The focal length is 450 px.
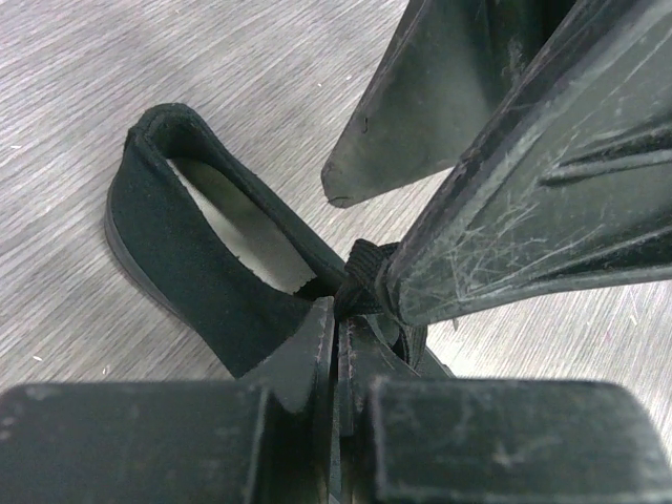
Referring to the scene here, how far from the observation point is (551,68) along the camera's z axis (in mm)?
71

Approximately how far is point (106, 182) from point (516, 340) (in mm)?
252

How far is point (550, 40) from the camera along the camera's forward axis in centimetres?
7.4

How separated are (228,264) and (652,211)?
0.13 m

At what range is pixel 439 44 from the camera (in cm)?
12.6

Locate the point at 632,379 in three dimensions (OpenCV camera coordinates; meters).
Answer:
(0.222, 0.096, 0.334)

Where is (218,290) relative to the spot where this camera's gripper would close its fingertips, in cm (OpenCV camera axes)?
(-4.1, -0.5, 1.6)

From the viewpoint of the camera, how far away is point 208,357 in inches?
8.17

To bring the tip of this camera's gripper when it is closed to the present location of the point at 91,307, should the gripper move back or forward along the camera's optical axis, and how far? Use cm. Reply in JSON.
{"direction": "forward", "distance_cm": 4.2}

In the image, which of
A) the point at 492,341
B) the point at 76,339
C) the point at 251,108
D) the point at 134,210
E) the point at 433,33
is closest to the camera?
the point at 433,33

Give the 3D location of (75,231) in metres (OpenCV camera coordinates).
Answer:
(-0.112, -0.009, 0.194)

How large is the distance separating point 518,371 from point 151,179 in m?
0.24

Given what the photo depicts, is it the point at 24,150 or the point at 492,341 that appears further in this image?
the point at 492,341

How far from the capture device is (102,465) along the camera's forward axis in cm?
3.0

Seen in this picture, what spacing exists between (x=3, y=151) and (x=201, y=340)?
114 mm

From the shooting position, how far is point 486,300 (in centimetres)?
8.6

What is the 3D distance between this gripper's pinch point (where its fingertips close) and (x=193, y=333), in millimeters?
88

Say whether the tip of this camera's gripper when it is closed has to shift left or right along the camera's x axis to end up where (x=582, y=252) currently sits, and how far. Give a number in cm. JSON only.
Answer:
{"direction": "right", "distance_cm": 4.9}

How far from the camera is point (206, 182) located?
0.17m

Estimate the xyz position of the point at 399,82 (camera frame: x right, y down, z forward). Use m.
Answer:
(0.018, -0.048, 0.128)

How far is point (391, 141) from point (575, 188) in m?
0.07

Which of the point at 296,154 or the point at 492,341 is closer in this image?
the point at 296,154

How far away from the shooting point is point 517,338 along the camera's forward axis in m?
0.29

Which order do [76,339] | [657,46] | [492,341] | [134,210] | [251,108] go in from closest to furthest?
[657,46] → [134,210] → [76,339] → [251,108] → [492,341]

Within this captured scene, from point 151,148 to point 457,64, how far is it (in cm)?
9.7

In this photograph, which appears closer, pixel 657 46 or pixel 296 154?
pixel 657 46

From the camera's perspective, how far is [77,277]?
19.1 centimetres
